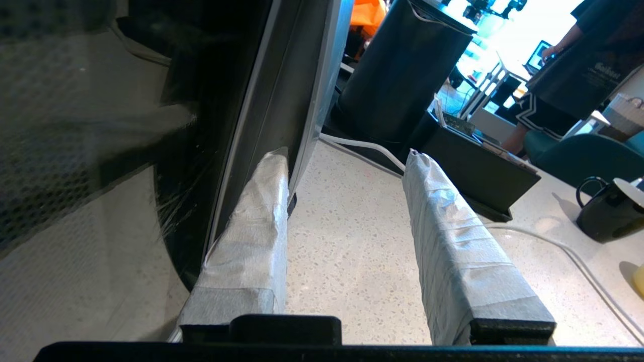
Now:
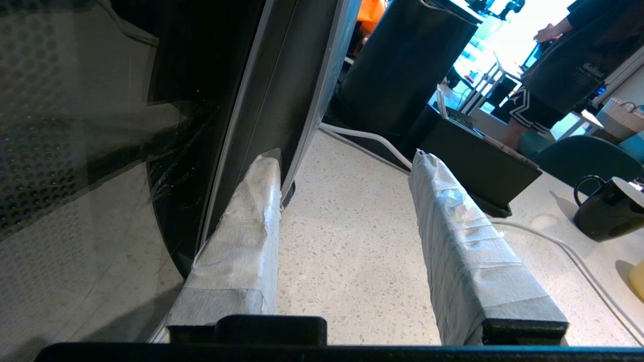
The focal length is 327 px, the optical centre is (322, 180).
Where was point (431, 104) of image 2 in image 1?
[430, 112]
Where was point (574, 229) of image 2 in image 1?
[577, 231]
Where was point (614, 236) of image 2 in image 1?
[617, 237]
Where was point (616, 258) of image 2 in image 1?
[620, 259]
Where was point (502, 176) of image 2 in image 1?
[502, 182]
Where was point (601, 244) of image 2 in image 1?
[605, 246]
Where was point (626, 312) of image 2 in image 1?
[629, 314]
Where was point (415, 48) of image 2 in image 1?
[411, 59]
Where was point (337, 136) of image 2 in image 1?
[337, 145]
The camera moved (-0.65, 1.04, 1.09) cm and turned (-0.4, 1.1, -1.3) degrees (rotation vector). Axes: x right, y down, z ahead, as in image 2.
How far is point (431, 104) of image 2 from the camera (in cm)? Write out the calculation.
Same point in image 1: (430, 112)
Lens distortion: small
Without the rotation = (430, 112) rotated by (0.4, -1.1, 1.3) degrees = (425, 112)
Disparity in y = 112 - 104 = 8 px, too small to triangulate
Depth ~ 46.2 cm
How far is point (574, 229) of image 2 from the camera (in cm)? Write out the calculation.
Same point in image 1: (577, 231)
Lens distortion: small
Without the rotation = (577, 231) rotated by (0.4, -1.1, 1.3) degrees = (566, 234)
Disparity in x = 566 - 574 = -8 px, too small to triangulate
Depth ~ 57.5 cm
